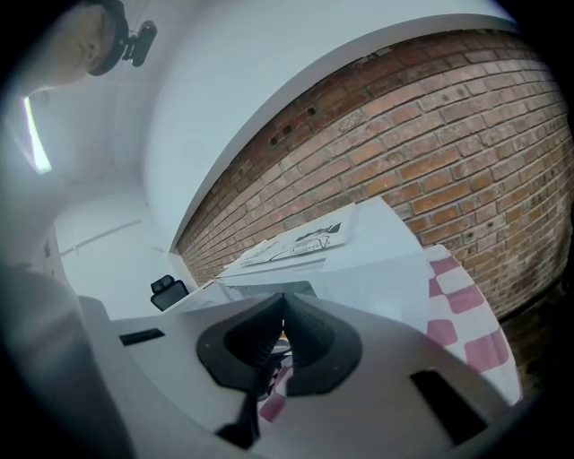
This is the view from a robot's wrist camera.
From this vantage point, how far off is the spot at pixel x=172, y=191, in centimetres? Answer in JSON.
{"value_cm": 89.7}
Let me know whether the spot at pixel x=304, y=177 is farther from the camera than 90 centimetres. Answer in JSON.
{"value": false}
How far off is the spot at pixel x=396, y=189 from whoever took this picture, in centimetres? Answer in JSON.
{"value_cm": 36.2}
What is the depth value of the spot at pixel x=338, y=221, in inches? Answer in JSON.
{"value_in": 8.4}
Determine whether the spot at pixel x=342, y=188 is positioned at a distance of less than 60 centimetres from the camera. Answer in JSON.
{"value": true}
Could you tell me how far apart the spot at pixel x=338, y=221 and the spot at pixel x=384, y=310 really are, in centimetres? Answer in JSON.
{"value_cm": 14.2}
